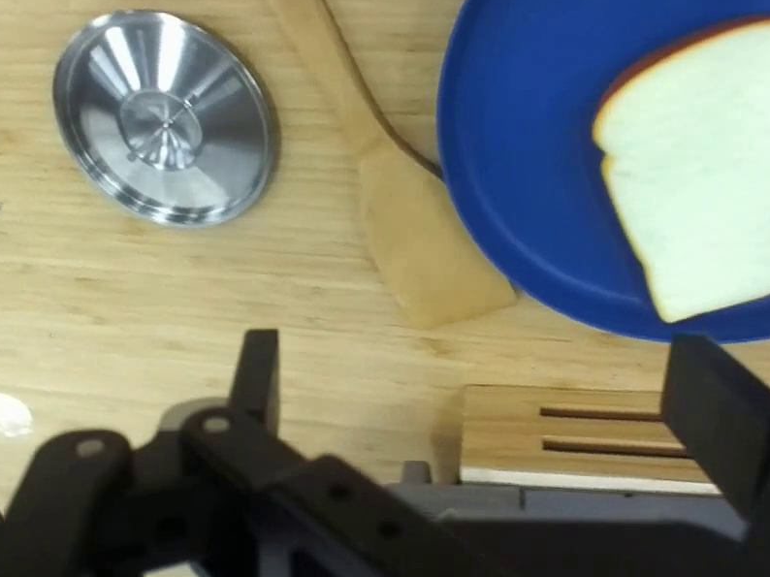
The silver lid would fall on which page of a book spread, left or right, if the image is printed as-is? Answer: left
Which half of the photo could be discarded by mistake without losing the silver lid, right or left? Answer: right
